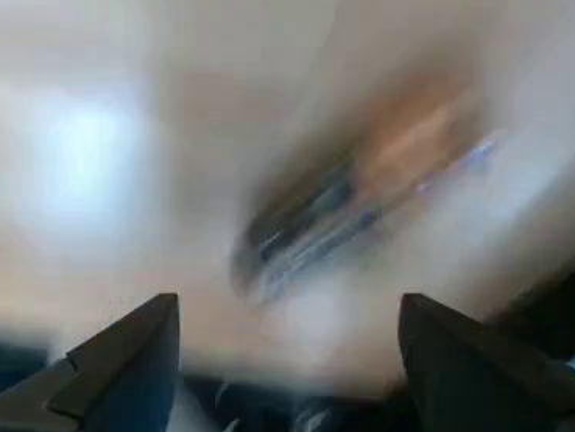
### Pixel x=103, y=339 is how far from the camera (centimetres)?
7.8 cm

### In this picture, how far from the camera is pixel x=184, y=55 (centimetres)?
7.3 cm

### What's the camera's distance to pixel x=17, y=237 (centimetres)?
10.6 cm

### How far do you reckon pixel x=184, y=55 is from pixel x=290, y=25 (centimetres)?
1.6 cm

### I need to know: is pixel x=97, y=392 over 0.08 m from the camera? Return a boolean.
false

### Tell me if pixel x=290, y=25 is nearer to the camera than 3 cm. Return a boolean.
false

